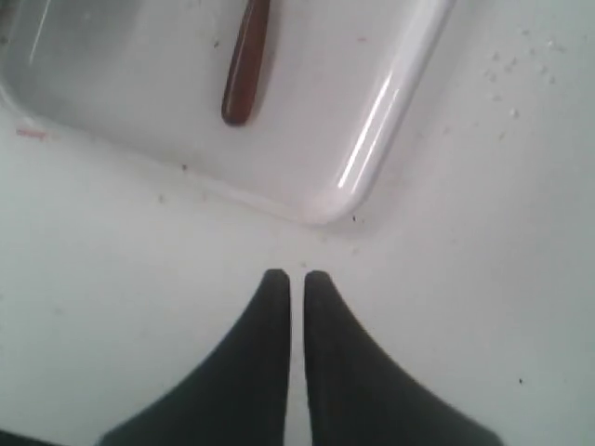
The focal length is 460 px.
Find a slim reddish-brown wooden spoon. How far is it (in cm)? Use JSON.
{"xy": [244, 70], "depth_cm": 25.2}
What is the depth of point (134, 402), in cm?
26.9
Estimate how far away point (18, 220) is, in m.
0.250
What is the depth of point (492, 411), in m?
0.303
